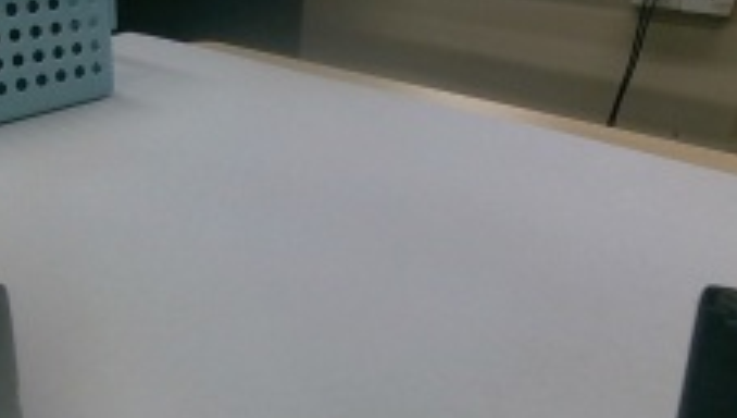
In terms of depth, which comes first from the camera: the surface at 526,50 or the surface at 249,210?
the surface at 249,210
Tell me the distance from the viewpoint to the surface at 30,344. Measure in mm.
238 millimetres
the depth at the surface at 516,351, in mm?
256 millimetres
